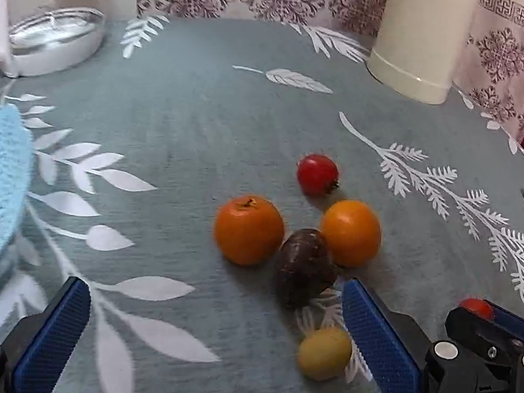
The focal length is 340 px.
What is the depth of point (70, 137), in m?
0.264
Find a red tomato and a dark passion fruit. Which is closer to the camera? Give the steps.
Red tomato: at (317, 173), depth ≈ 22.4 cm
Dark passion fruit: at (303, 267), depth ≈ 15.3 cm
Compare the depths: 15.3 < 22.4
Closer: dark passion fruit
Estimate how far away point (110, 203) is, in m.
0.218
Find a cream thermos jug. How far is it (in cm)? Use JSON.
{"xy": [425, 13], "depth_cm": 31.0}
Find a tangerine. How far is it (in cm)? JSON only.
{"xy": [249, 229], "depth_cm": 17.8}
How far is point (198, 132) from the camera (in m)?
0.277
